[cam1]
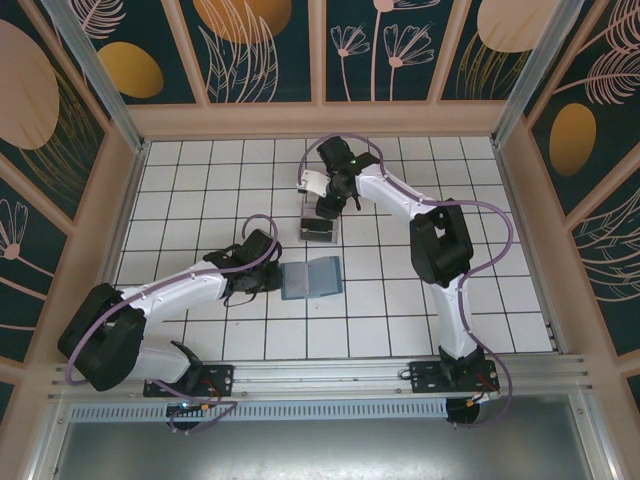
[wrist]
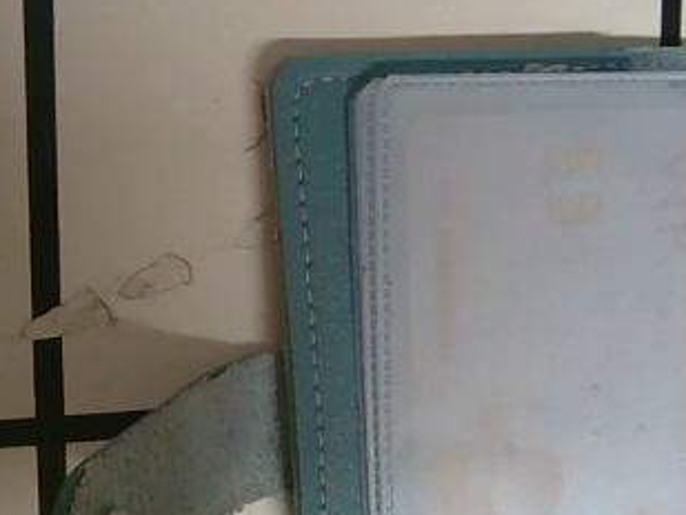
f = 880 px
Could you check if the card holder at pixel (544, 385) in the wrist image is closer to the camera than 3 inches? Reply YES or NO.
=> NO.
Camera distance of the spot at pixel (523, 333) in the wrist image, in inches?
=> About 5.4 inches.
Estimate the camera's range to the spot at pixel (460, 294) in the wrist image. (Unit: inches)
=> About 5.3 inches.
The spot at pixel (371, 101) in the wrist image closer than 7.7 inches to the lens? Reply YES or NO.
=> YES.
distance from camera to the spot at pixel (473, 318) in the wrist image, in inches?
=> About 5.3 inches.
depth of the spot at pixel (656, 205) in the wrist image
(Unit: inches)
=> About 5.5 inches.
